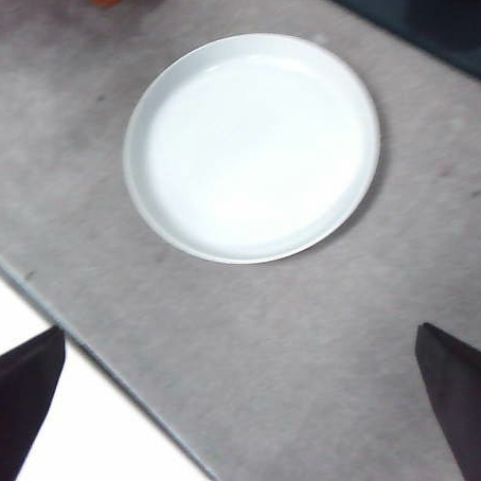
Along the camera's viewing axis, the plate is 36 cm out.
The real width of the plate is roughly 19 cm.
